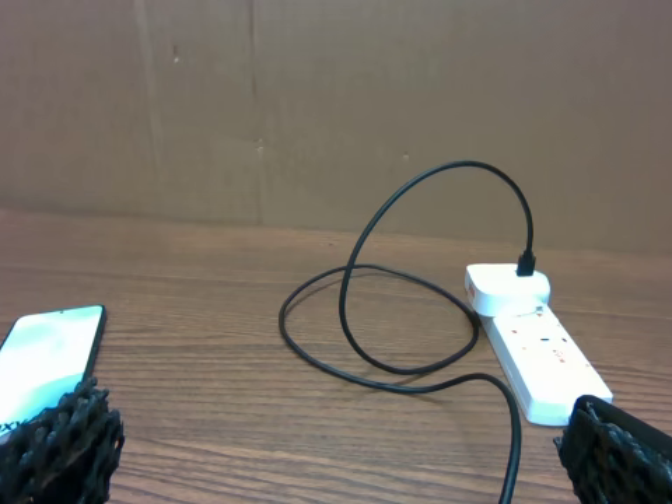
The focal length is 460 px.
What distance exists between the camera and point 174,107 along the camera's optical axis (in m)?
0.593

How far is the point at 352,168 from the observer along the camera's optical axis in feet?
1.956

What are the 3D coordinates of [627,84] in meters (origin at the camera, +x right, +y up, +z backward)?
(0.334, 0.192, -0.505)

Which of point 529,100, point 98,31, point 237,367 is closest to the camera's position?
point 237,367

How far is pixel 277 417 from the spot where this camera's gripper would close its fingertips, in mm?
252

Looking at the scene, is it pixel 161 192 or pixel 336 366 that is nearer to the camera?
pixel 336 366

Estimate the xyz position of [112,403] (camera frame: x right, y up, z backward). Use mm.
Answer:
(-165, -112, -339)

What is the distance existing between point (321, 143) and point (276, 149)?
61mm

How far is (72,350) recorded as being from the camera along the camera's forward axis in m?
0.380

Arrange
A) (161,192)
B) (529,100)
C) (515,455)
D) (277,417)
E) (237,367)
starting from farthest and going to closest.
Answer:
(161,192), (529,100), (237,367), (277,417), (515,455)

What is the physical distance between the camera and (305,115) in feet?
1.886

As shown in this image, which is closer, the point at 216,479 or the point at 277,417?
the point at 216,479

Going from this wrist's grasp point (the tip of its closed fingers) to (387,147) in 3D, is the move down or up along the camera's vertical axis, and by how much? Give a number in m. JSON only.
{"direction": "up", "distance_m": 0.167}

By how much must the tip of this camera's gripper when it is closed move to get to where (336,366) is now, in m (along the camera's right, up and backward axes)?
(-0.002, -0.060, -0.284)

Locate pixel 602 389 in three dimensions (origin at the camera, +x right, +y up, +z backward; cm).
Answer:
(19.1, -9.9, -31.9)

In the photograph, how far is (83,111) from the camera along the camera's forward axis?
0.615 m

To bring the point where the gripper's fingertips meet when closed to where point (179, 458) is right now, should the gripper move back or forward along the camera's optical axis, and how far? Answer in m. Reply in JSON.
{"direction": "forward", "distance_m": 0.201}

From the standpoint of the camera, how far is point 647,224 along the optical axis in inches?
22.45

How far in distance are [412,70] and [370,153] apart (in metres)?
0.111

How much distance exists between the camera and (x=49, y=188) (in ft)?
2.212

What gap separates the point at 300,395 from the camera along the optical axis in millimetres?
348

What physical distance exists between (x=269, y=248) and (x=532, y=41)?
0.392m

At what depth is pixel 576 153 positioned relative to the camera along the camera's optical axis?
1.792ft

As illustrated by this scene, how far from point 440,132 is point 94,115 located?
45.8 cm

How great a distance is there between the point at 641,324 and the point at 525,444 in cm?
22.1

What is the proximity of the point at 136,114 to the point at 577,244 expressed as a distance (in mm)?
611

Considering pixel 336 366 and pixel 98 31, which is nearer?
pixel 336 366
